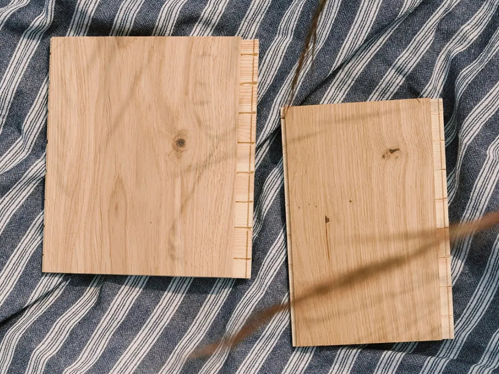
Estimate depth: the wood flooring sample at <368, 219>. Approximately 1056mm
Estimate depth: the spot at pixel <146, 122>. Approximately 1062mm
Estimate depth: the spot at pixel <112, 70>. Approximately 1073mm
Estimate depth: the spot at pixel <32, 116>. Approximately 1102mm
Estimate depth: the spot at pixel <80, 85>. Approximately 1077mm
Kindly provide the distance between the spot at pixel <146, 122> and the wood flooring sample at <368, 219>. Approximately 288mm
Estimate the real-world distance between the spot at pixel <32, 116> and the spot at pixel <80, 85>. Approximately 79mm
